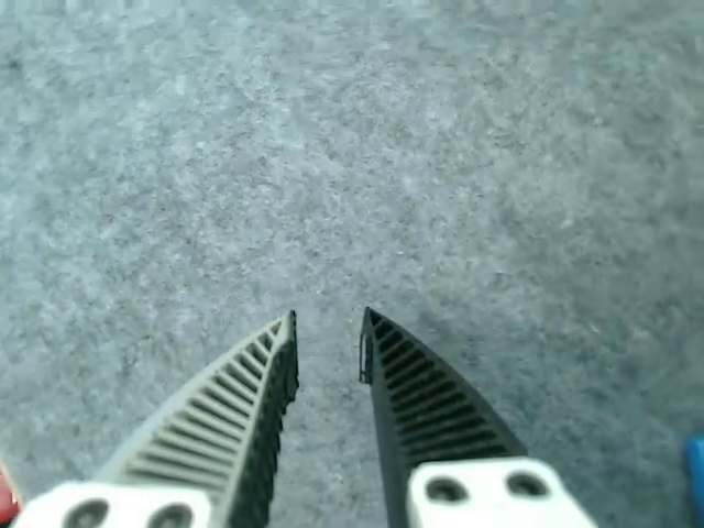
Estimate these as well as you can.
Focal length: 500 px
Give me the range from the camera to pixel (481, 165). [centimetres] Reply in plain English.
About 17.6 cm from the camera.

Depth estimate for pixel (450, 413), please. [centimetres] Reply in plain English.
Approximately 9.4 cm.

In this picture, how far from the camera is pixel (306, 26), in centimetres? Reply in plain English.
The camera is 18.3 cm from pixel (306, 26).

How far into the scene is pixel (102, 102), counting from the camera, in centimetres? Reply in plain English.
Roughly 18.5 cm from the viewpoint.

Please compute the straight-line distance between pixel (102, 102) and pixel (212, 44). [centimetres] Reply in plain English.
4.6 cm

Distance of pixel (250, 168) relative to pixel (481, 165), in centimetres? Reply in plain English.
Around 8.3 cm.

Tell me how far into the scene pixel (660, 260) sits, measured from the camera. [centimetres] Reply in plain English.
Pixel (660, 260) sits about 16.9 cm away.

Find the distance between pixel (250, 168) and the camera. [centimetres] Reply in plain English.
About 18.0 cm.

